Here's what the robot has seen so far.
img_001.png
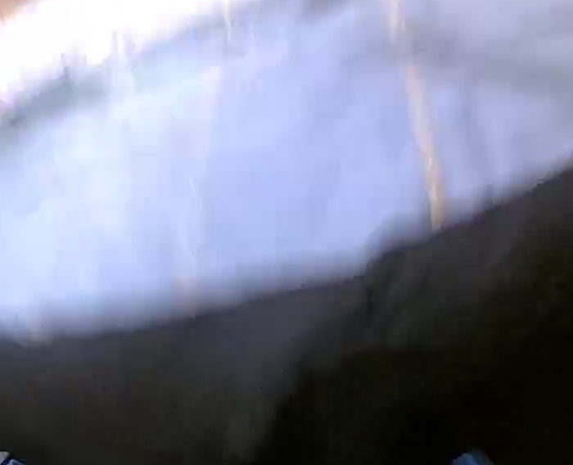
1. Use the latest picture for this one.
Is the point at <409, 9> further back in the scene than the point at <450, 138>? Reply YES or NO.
YES.
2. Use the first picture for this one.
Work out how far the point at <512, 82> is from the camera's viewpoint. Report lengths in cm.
Its depth is about 26.2 centimetres.
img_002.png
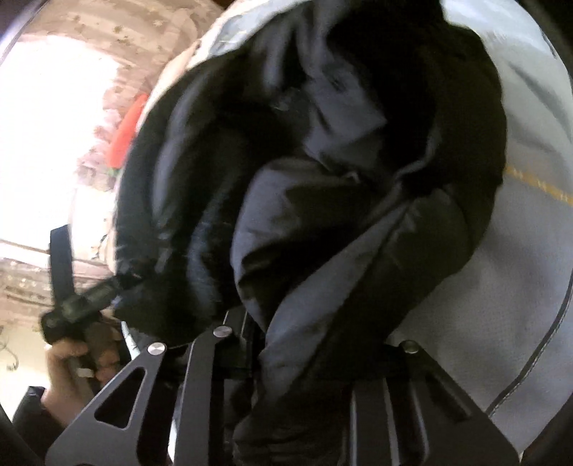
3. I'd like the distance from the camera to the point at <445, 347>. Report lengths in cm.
Approximately 9.6 centimetres.
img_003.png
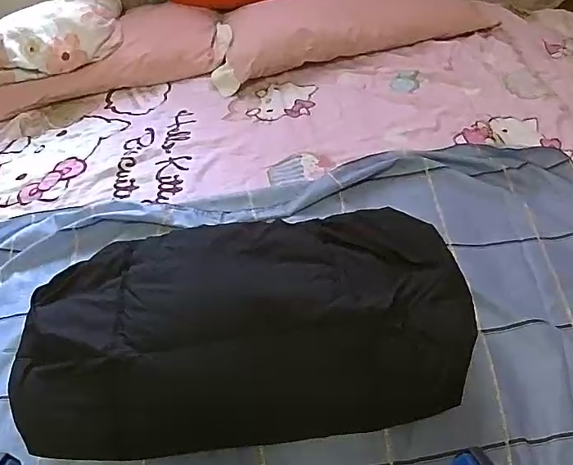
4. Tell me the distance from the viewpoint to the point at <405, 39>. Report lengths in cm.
Roughly 114.7 centimetres from the viewpoint.
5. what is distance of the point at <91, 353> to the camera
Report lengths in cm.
Its depth is about 54.5 centimetres.
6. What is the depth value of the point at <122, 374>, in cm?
About 52.7 centimetres from the camera.
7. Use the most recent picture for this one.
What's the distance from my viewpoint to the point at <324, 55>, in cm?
I'd say 112.0 centimetres.
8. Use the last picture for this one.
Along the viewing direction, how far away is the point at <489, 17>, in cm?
118.8 centimetres.
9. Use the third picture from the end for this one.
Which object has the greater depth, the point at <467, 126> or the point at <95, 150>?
The point at <95, 150>, by depth.
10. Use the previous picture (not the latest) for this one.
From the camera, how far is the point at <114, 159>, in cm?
Roughly 95.8 centimetres from the viewpoint.
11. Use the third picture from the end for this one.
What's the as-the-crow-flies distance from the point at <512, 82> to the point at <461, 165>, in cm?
Around 6.7 centimetres, point to point.
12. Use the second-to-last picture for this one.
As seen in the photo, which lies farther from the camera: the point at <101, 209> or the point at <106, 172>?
The point at <106, 172> lies farther out.
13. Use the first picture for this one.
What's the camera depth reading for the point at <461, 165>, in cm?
The depth is 25.2 centimetres.
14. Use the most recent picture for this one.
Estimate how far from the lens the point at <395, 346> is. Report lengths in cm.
About 52.9 centimetres.
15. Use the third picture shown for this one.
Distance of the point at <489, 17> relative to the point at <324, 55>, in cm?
The distance is about 49.1 centimetres.
